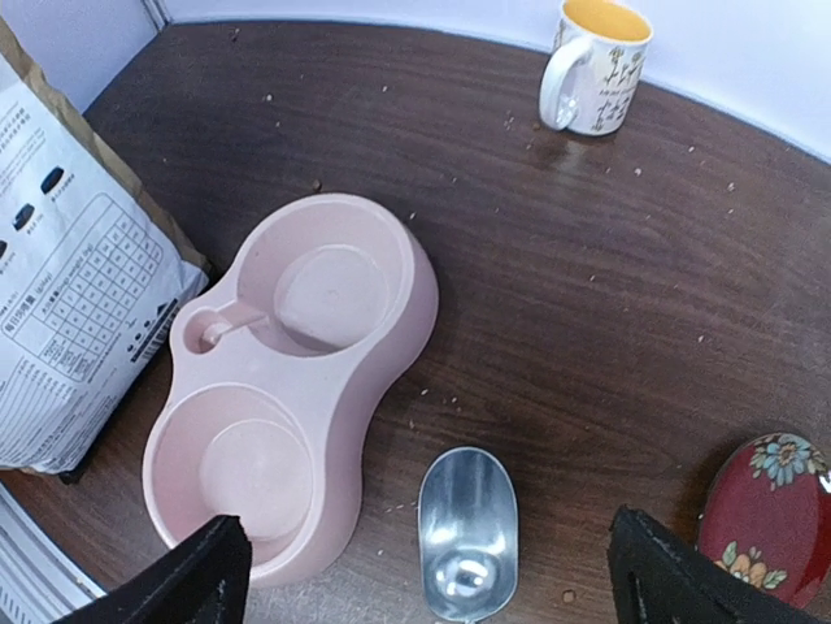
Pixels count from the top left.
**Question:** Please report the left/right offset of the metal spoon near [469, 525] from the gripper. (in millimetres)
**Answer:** 25 millimetres right

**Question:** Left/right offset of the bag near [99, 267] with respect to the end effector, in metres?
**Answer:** 0.209 metres left

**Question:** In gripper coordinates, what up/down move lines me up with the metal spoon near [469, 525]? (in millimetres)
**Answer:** 115 millimetres down

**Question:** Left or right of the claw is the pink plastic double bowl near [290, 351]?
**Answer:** left

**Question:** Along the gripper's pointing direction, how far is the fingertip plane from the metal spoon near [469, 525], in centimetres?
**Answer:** 9.6 centimetres

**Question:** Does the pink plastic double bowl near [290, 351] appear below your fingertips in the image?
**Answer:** no

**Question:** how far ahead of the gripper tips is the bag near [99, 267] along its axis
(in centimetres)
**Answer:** 15.8 centimetres

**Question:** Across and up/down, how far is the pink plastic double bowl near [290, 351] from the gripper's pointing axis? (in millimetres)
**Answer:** 91 millimetres left / 54 millimetres down

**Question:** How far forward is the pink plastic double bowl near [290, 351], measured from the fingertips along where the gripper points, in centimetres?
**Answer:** 18.9 centimetres

